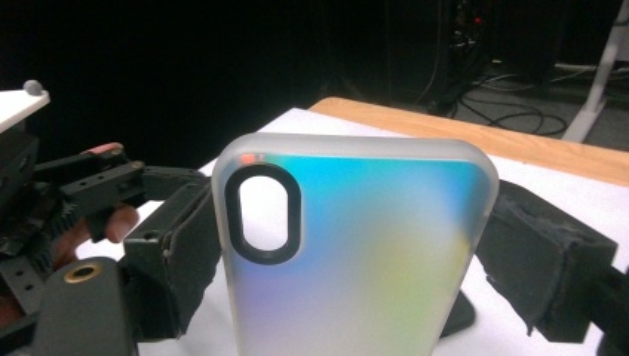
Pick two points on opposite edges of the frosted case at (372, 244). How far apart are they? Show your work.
Actual span ≈ 6.5 cm
Endpoints: (221, 244), (476, 244)
Span in pixels = 476 - 221 = 255 px
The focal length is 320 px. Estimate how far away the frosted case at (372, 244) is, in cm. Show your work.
Depth = focal length * actual span / span in pixels = 320 * 6.5 / 255 = 8.2 cm
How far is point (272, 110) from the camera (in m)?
1.43
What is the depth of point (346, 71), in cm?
156.6
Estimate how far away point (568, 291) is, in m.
0.07
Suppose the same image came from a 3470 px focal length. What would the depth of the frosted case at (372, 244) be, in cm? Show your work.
Depth = focal length * actual span / span in pixels = 3470 * 6.5 / 255 = 88.5 cm
